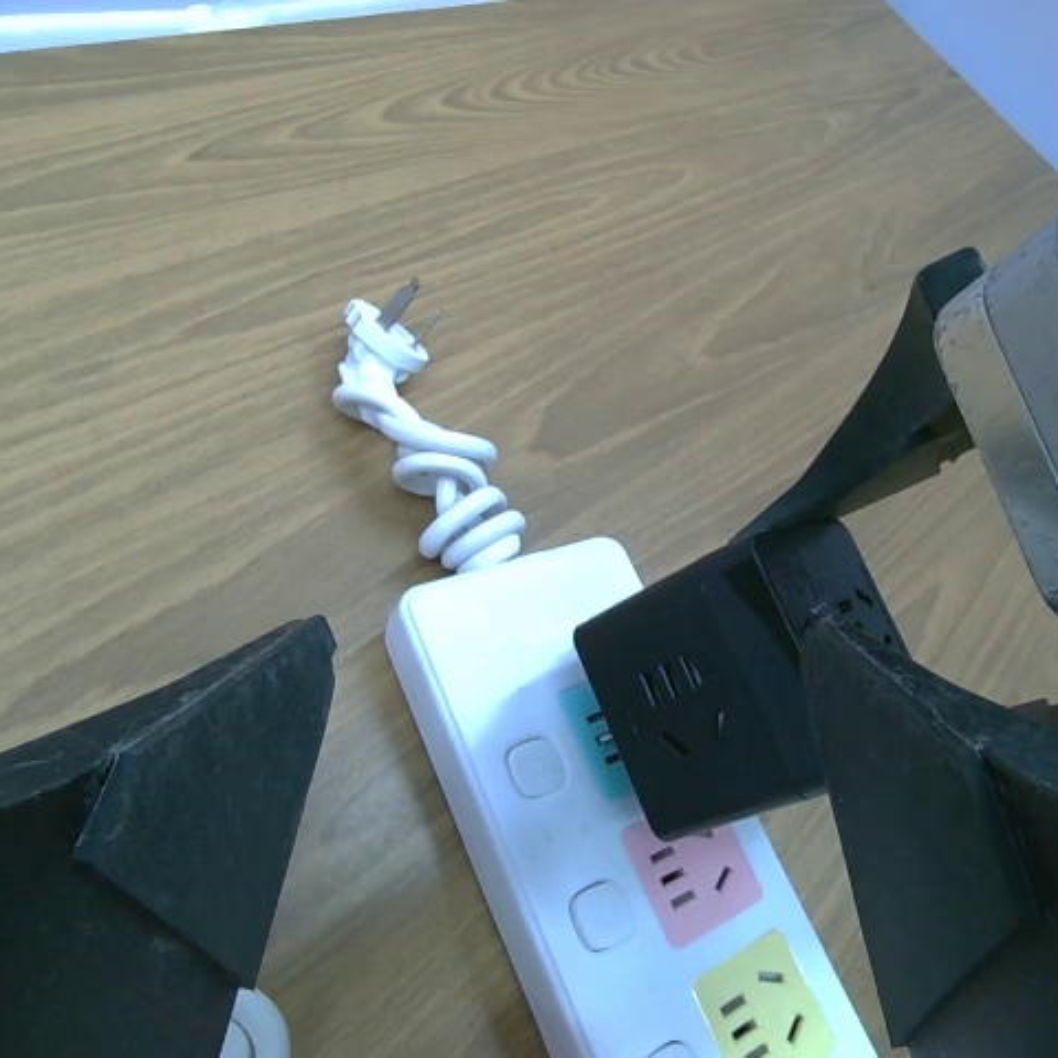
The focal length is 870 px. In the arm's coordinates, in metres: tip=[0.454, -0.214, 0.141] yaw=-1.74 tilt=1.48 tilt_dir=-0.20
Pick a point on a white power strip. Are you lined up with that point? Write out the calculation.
White power strip: at (655, 948)
Where the gripper would land if it went straight down: (426, 822)
Offset right in the picture ~ 0.059 m
Offset up in the picture ~ -0.033 m
Picture right, in the arm's axes = (cos(yaw), sin(yaw)) = (cos(-1.74), sin(-1.74)) = (-0.168, -0.986)
Picture up, in the arm's axes = (-sin(yaw), cos(yaw)) = (0.986, -0.168)
Move = offset right * picture right + offset up * picture up = 0.059 * (-0.168, -0.986) + (-0.033) * (0.986, -0.168) = (-0.042, -0.053) m
Goal = tip + move = (0.454, -0.214) + (-0.042, -0.053) = (0.412, -0.267) m
Distance to move = sqrt((-0.042)**2 + (-0.053)**2) = 0.068 m
Lined up (within 0.02 m)? 0.068 >= 0.02, so no
